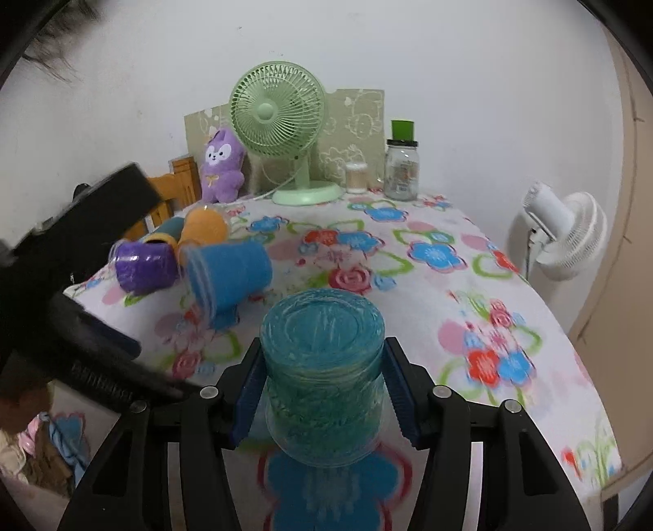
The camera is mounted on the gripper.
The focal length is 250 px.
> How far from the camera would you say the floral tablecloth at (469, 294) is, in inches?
9.4
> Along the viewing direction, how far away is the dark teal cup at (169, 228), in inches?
12.6
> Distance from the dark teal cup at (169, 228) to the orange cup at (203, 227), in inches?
2.9
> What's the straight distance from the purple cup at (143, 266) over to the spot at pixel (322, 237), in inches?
10.0
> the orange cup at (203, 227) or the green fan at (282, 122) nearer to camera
orange cup
